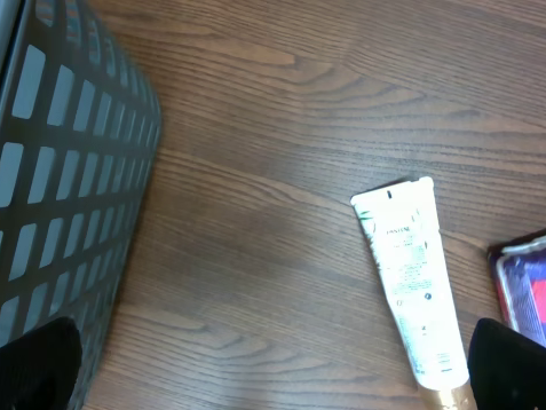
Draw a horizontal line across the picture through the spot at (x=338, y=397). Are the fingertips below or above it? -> above
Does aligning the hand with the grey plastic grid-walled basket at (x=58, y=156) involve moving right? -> no
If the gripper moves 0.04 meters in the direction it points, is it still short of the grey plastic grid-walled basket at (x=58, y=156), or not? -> yes
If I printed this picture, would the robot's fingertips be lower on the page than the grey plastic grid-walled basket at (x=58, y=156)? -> yes
